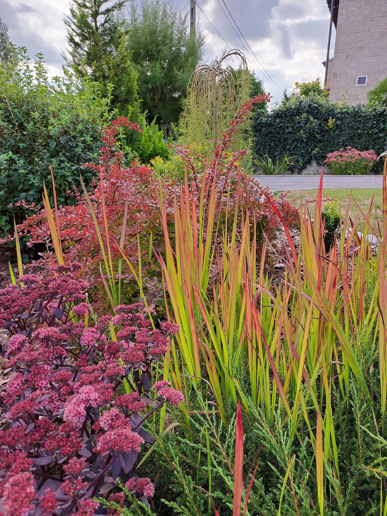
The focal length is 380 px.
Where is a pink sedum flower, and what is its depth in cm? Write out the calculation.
Location: (119, 441)
Endpoints: (97, 443), (142, 438)
Size in the image = √((142 - 97)² + (443 - 438)²) = 45 px
Actual size ≈ 7.8 cm
Distance from the camera = focal length · actual size / size in the image = 380 · 7.8 / 45 = 65.9 cm
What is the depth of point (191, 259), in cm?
92.6
